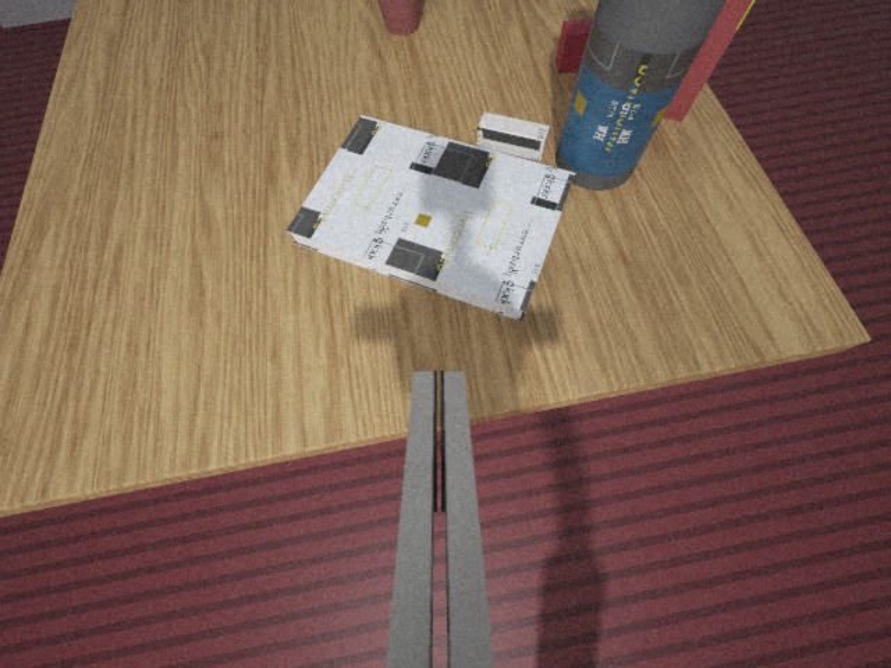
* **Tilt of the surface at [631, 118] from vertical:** 0 degrees
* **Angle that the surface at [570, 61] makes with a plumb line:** 0 degrees
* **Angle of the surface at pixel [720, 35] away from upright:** 0 degrees
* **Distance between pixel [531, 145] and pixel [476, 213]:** 0.084 m
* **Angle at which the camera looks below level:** 68 degrees
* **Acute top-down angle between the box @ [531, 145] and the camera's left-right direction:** 19 degrees
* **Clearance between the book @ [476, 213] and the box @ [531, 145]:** 0.015 m
